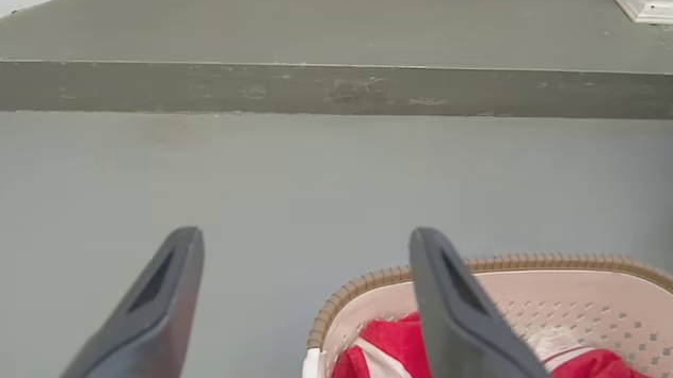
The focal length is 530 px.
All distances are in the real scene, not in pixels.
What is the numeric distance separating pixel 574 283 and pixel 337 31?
1.486 feet

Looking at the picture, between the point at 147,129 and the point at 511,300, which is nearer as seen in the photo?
the point at 511,300

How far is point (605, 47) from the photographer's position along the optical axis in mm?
730

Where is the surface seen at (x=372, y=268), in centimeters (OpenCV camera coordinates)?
(3.7, 8.2, 54.0)

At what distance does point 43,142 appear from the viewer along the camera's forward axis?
0.626 meters

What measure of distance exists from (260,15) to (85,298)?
0.443 metres

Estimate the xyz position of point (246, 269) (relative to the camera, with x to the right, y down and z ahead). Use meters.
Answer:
(-0.092, 0.083, 0.526)

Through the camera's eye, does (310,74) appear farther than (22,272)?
Yes

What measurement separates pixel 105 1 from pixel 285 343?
1.828 ft

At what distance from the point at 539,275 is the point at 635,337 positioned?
0.303 feet

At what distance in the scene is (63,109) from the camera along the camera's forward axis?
664 mm

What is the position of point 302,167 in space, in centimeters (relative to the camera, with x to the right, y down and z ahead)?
(-4.1, -2.6, 63.0)

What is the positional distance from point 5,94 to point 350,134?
449 millimetres

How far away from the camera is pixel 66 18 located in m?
0.685

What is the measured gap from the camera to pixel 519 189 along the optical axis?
0.634 m

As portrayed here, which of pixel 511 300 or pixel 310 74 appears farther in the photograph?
pixel 310 74

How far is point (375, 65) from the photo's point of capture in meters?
0.659

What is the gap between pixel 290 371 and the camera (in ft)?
1.495

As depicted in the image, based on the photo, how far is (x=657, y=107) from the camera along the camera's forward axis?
73.3cm

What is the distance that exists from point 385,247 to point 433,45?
297 mm

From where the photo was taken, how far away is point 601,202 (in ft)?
2.057
